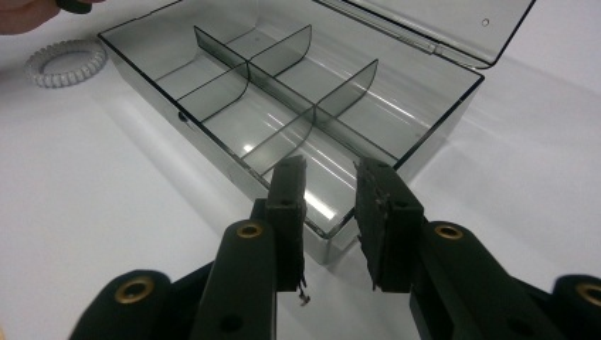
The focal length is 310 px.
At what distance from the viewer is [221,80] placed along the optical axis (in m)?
0.191

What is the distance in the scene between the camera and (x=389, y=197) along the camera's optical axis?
0.245ft

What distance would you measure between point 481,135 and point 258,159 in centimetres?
13.9

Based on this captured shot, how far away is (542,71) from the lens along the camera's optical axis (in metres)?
0.228

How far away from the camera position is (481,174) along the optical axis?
0.174 metres

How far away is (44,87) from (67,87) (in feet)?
0.053

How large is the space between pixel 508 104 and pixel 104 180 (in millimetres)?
260

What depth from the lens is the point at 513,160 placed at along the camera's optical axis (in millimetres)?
180

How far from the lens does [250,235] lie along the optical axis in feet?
0.228

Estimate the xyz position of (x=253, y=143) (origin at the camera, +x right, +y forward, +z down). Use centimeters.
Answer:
(-2.8, 18.6, -1.6)

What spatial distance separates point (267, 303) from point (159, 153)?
15.9 centimetres

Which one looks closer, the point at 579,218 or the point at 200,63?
the point at 579,218

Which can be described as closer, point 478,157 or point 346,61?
point 478,157

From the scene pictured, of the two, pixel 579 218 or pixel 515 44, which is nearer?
pixel 579 218

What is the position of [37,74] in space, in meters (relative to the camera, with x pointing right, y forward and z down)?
(-0.195, 0.227, -0.071)

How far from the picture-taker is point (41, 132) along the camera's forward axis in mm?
196

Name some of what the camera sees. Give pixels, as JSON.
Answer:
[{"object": "coiled ring", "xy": [65, 63]}]

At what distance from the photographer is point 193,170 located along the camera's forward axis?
17.7 centimetres
